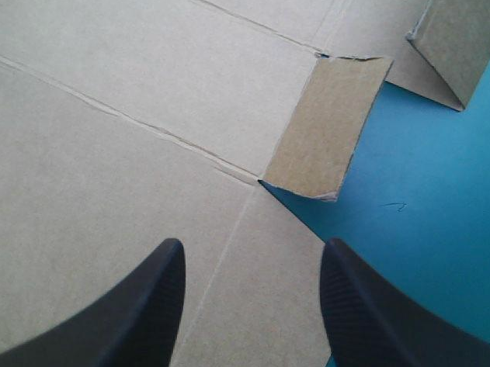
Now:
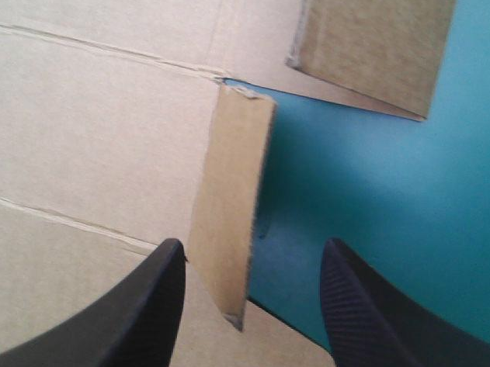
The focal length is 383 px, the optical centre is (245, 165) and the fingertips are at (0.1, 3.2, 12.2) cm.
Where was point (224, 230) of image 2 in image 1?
[323, 146]
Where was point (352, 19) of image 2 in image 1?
[447, 22]
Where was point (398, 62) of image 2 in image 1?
[462, 60]
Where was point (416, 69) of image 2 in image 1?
[469, 69]
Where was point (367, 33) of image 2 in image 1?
[452, 34]
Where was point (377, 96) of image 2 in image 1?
[445, 78]
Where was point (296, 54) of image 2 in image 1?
[414, 32]
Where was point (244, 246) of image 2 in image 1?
[348, 148]
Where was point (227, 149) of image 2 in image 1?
[331, 96]
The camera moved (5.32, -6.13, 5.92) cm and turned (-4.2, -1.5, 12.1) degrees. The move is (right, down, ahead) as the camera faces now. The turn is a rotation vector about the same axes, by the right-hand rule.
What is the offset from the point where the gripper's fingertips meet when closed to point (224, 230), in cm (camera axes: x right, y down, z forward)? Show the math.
In image 1: (323, 146)
Lens distortion: small
Without the rotation = (323, 146) rotated by (4.2, 1.5, -12.1) degrees = (325, 100)
Disparity in y = 100 - 230 = -130 px
Pixels from centre = 100 - 165 = -65 px
Depth = (focal length · move down - pixels from centre · move ahead) / disparity = (383 · (-6.13) - (-65) · 5.92) / (-130) = (-2347.79 - (-384.8)) / (-130) = -1962.99 / (-130) = 15.1 cm
Right of the camera = (x - centre x) · depth / focal length = (224 - 245) · 15.1 / 383 = -0.8 cm
Down from the camera = (y - centre y) · depth / focal length = (230 - 165) · 15.1 / 383 = 2.6 cm
From the fingertips = (right, down, depth) - fingertips = (-0.8, 2.6, 15.1) - (0.1, 3.2, 12.2) = (-0.9, -0.6, 2.9) cm
If I closed now, would that point be between the fingertips? no
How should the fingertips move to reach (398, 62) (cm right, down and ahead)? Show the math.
In image 1: (462, 60)
Lens distortion: small
Without the rotation = (462, 60) rotated by (4.2, 1.5, -12.1) degrees = (450, -19)
Disparity in y = -19 - 62 = -81 px
Pixels from centre = -19 - 165 = -184 px
Depth = (focal length · move down - pixels from centre · move ahead) / disparity = (383 · (-6.13) - (-184) · 5.92) / (-81) = (-2347.79 - (-1089.28)) / (-81) = -1258.51 / (-81) = 15.5 cm
Right of the camera = (x - centre x) · depth / focal length = (398 - 245) · 15.5 / 383 = 6.2 cm
Down from the camera = (y - centre y) · depth / focal length = (62 - 165) · 15.5 / 383 = -4.2 cm
From the fingertips = (right, down, depth) - fingertips = (6.2, -4.2, 15.5) - (0.1, 3.2, 12.2) = (6.1, -7.4, 3.3) cm
If I closed now, would that point be between the fingertips? no
